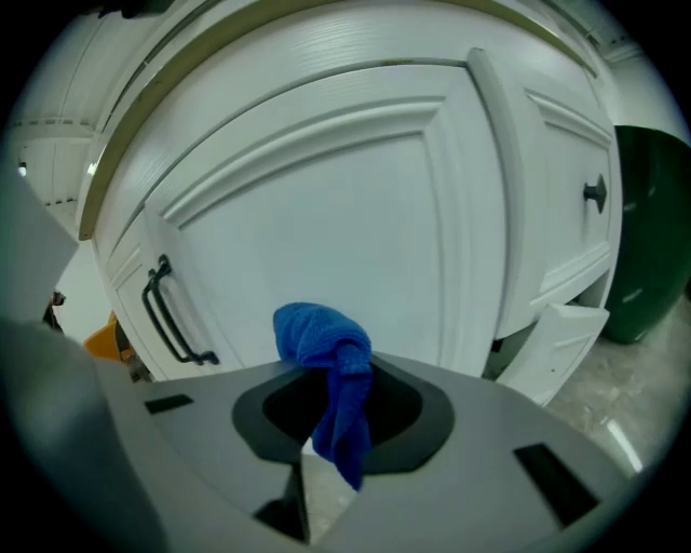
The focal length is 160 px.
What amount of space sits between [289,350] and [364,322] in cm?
5.5

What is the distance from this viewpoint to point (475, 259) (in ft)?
0.31

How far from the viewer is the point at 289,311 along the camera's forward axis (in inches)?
4.46

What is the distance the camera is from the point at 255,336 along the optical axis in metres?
0.13

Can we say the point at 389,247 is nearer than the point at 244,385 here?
No

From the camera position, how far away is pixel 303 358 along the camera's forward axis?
0.08 m

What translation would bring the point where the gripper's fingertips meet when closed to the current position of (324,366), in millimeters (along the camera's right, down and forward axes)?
(-5, -4, -28)

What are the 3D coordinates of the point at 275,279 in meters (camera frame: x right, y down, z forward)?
(-0.049, 0.004, 0.109)

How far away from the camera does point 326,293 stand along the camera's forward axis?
110mm

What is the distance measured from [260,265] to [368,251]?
0.07m

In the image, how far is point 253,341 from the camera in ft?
0.43

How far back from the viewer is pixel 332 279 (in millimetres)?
106

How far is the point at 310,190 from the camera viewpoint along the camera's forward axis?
0.09 m

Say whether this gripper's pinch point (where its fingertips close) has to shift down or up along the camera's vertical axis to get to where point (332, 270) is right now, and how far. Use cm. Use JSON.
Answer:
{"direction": "up", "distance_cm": 5.5}

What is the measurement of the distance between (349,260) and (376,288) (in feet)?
0.09

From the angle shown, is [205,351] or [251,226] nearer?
[251,226]

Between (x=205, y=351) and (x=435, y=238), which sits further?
(x=205, y=351)

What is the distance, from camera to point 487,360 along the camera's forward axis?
0.407ft

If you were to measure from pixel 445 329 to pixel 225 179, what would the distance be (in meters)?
0.20

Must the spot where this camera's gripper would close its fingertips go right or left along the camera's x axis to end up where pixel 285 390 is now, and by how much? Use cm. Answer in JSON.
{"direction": "left", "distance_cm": 2.0}

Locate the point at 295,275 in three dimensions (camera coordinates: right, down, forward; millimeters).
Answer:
(-35, 2, 107)

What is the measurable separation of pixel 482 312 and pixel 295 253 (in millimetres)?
147

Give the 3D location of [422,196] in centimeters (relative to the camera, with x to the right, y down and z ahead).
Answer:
(4.4, -4.5, 8.5)

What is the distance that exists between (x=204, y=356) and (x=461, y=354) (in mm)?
263

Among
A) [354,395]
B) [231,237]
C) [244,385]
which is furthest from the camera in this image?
[231,237]

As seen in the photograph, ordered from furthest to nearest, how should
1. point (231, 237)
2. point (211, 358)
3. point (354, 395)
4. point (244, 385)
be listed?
1. point (211, 358)
2. point (231, 237)
3. point (354, 395)
4. point (244, 385)

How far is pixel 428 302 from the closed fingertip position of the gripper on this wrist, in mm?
72
